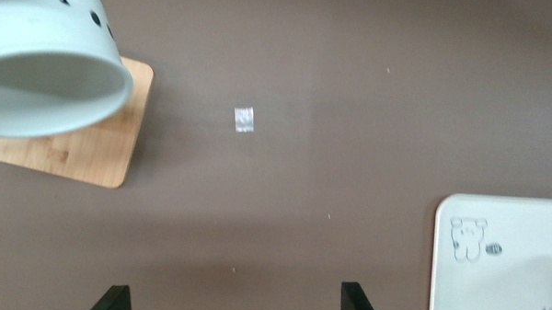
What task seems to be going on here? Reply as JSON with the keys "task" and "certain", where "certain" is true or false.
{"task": "possibly reaching for or moving an object on the table with the gripper", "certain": false}
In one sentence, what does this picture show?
A brown surface is seen from above with a pale cup and a wooden board at the left, a small shiny pale square near the middle, a white object with a bear drawing at the lower right, and two dark gripper tips at the bottom edge.
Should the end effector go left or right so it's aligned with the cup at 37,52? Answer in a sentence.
Measured against the claw, the cup at 37,52 lies left.
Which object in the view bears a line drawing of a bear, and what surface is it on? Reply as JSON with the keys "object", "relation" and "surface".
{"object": "white object with rounded corners", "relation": "on", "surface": "brown tabletop"}
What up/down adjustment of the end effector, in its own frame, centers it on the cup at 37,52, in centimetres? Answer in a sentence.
Viewed through the wrist-mounted camera, the cup at 37,52 is displaced vertically from the gripper's boresight by 11 cm up.
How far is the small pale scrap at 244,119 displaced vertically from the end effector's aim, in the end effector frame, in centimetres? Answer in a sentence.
In the wrist camera image, the vertical offset of the small pale scrap at 244,119 from the gripper's pointing line is 8 cm up.
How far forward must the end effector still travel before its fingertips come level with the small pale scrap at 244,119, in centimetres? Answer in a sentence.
Measured along the approach axis, the fingertips are short of the small pale scrap at 244,119 by 31 cm.
